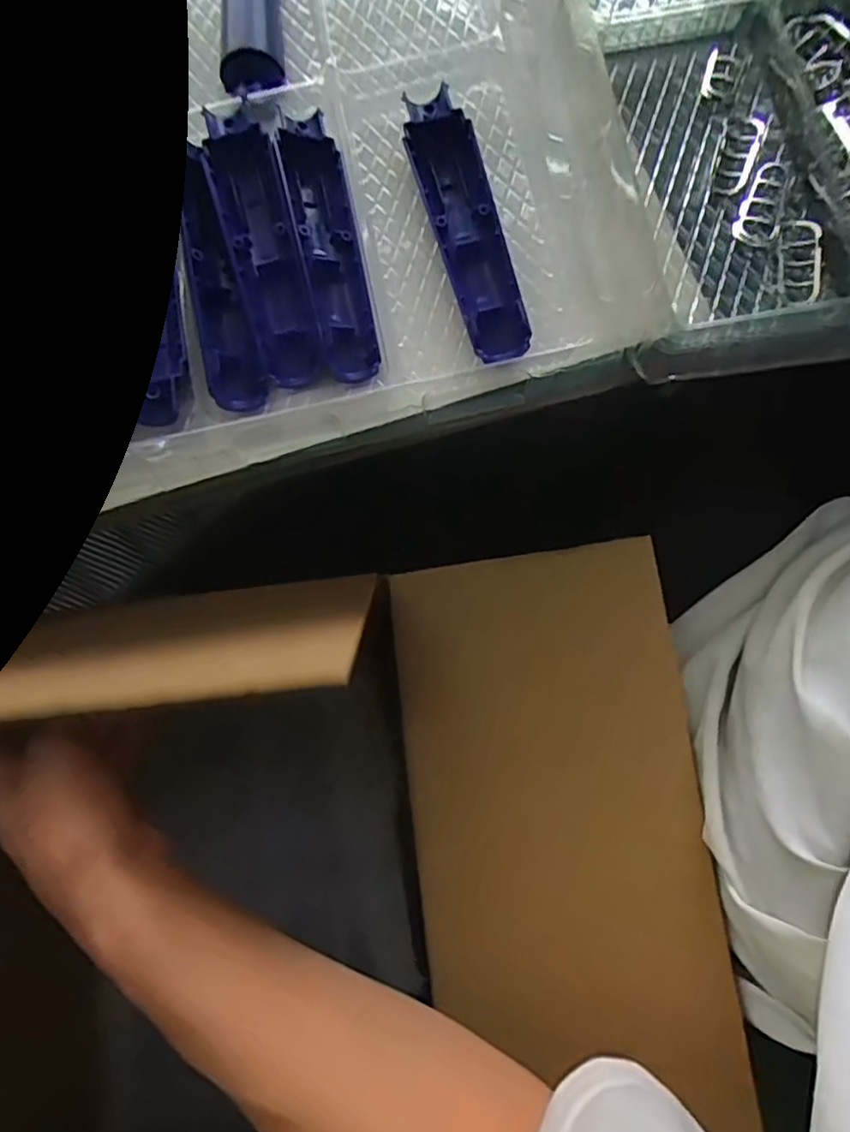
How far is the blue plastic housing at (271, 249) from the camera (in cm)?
34.9
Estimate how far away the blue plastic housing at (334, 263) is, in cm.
35.0
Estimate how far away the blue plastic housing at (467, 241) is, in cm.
35.0
